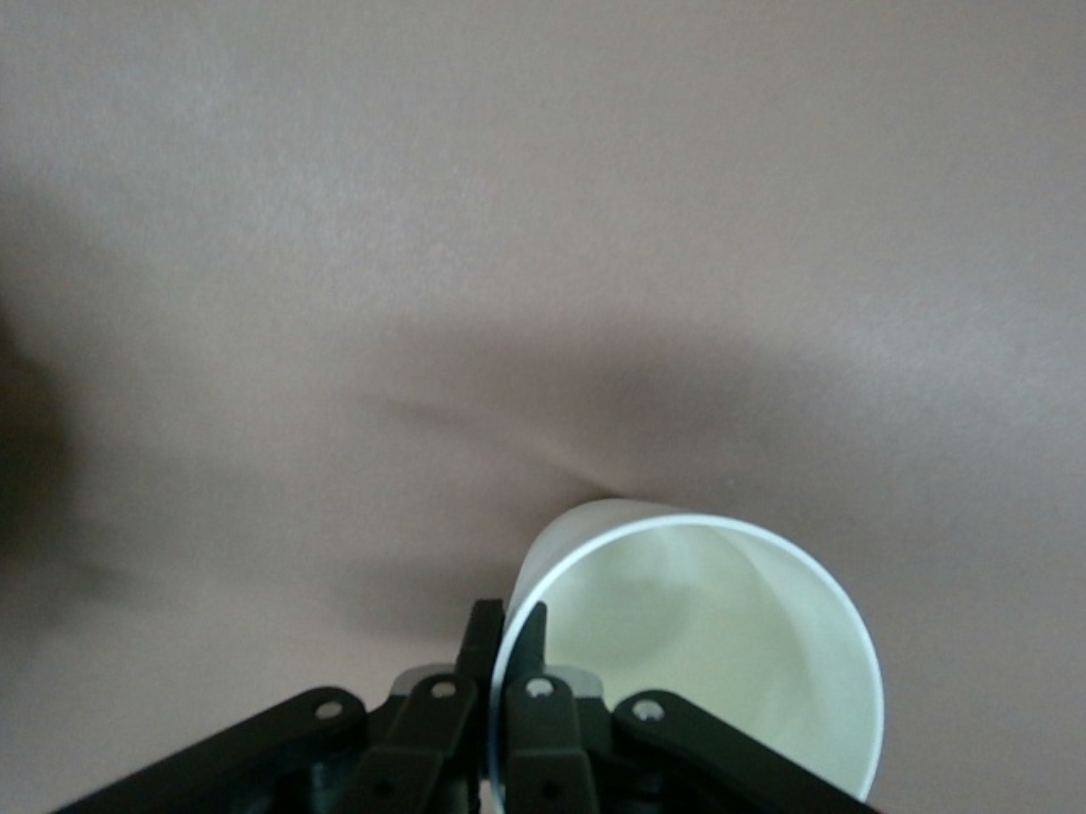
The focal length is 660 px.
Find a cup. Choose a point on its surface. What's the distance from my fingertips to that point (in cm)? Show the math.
Where the fingertips would meet: pixel (507, 662), depth ≈ 16.4 cm
Cup: pixel (706, 609), depth ≈ 19.6 cm
Ahead = object depth − fingertip depth = 19.6 − 16.4 = 3.2 cm
Right of the fingertips ≈ 5.8 cm
Down from the fingertips ≈ -0.4 cm
Straight-line distance = √(ahead² + right² + down²) = √(3.2² + 5.8² + (-0.4)²) = 6.6 cm
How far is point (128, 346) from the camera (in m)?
0.20
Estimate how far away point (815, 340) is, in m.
0.21
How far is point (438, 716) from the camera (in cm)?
11.2
